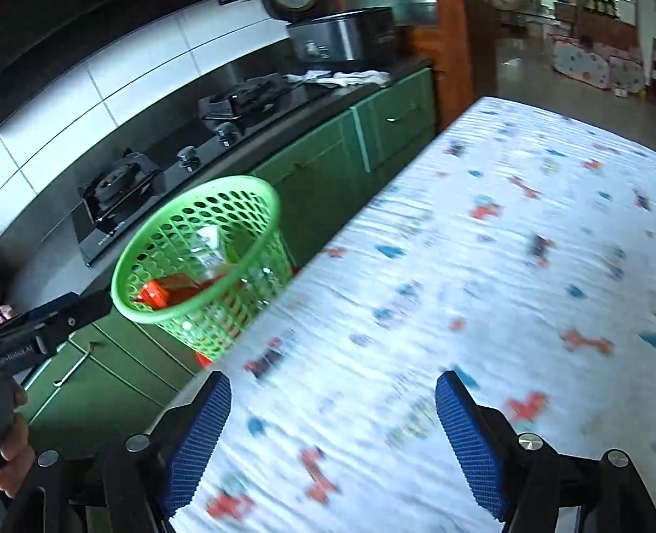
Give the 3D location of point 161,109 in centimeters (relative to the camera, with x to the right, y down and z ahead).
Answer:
(-52.1, -50.4, 88.5)

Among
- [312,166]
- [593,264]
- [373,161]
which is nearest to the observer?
[593,264]

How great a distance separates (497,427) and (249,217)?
501mm

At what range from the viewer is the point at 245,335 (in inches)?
12.23

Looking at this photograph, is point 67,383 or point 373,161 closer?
point 67,383

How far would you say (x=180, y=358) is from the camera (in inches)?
27.59

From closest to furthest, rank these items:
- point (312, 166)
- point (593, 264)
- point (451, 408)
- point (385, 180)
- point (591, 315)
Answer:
point (451, 408)
point (591, 315)
point (593, 264)
point (312, 166)
point (385, 180)

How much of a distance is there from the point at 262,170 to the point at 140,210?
0.874 ft

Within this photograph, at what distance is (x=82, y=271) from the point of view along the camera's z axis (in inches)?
20.70

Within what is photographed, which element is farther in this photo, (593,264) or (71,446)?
(71,446)

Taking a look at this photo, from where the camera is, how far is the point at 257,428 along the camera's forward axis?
9.57 inches

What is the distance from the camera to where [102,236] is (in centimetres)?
58.0

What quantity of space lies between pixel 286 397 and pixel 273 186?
54.9cm

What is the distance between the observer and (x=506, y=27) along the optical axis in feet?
13.863

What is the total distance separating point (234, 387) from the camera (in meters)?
0.275

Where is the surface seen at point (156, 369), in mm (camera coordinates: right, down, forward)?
(-387, 226, 661)

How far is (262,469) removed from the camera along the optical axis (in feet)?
0.717

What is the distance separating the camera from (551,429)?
0.594 feet

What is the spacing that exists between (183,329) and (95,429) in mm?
500

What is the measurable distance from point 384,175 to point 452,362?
827 mm

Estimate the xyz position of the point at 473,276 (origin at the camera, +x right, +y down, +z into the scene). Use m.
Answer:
(0.133, 0.008, 0.289)

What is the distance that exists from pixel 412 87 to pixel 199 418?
41.08 inches
